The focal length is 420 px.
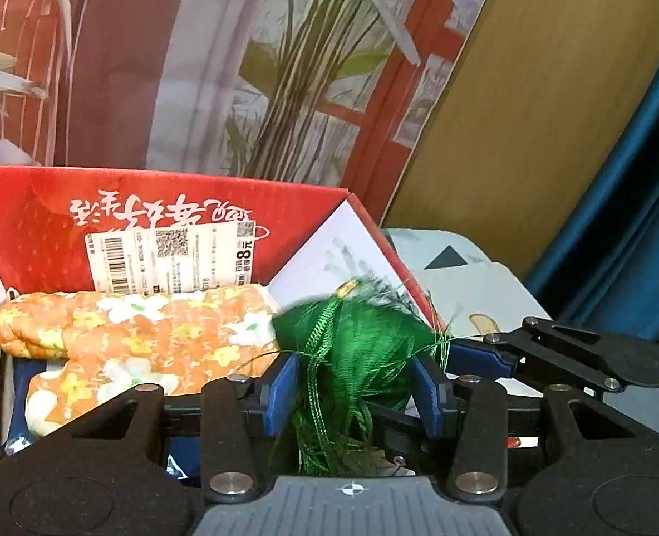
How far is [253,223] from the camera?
31.1 cm

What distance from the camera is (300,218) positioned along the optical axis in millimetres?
326

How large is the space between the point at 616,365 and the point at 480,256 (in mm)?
478

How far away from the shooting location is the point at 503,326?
0.485 metres

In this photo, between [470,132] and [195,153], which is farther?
[470,132]

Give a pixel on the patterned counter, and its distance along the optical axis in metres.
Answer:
[450, 264], 0.565 metres

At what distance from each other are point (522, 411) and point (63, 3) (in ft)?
1.656

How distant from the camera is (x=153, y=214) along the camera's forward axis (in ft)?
0.892

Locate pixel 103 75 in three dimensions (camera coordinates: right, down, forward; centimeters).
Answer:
(-26.2, -21.6, 38.8)

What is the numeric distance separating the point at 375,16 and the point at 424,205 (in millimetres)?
330

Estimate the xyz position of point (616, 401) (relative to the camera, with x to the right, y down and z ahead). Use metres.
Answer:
(0.114, 0.055, 0.132)

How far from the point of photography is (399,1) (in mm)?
449

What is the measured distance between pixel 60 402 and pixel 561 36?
2.297 ft

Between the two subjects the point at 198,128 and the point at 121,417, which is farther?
the point at 198,128

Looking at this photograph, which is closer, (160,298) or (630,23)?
(160,298)

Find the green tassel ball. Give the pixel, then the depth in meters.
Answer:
[361, 347], 0.148 meters

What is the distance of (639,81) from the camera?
468 millimetres

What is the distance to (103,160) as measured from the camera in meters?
0.464

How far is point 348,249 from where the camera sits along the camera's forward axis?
311mm
